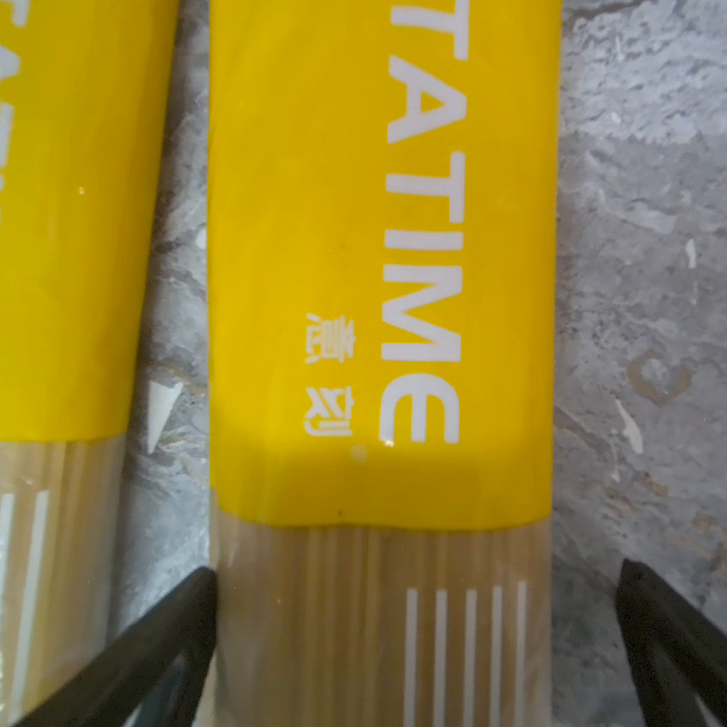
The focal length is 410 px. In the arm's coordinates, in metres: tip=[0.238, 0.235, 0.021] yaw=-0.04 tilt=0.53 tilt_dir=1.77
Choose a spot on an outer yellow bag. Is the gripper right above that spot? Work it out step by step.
Outer yellow bag: at (384, 137)
Spot straight below the gripper: (409, 587)
Gap right in the picture ≈ -0.002 m
Gap up in the picture ≈ 0.088 m
Picture right, in the arm's axes = (cos(yaw), sin(yaw)) = (cos(-0.04), sin(-0.04)) = (0.999, -0.040)
Picture up, in the arm's axes = (-sin(yaw), cos(yaw)) = (0.040, 0.999)
Move = gap right · picture right + gap up · picture up = -0.002 · (0.999, -0.040) + 0.088 · (0.040, 0.999) = (0.002, 0.088) m
Goal = tip + move = (0.238, 0.235) + (0.002, 0.088) = (0.240, 0.323) m
Length of the move = √(0.002² + 0.088²) = 0.088 m
Lined up (within 0.02 m)? 0.088 ≥ 0.02, so no
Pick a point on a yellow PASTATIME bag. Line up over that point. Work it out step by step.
Yellow PASTATIME bag: at (13, 97)
Spot straight below the gripper: (409, 587)
Gap right in the picture ≈ -0.085 m
Gap up in the picture ≈ 0.104 m
Picture right, in the arm's axes = (cos(yaw), sin(yaw)) = (cos(-0.04), sin(-0.04)) = (0.999, -0.040)
Picture up, in the arm's axes = (-sin(yaw), cos(yaw)) = (0.040, 0.999)
Move = gap right · picture right + gap up · picture up = -0.085 · (0.999, -0.040) + 0.104 · (0.040, 0.999) = (-0.081, 0.107) m
Goal = tip + move = (0.238, 0.235) + (-0.081, 0.107) = (0.157, 0.342) m
Length of the move = √((-0.081)² + 0.107²) = 0.134 m
Lined up to begin with (within 0.02 m)? 0.134 ≥ 0.02, so no
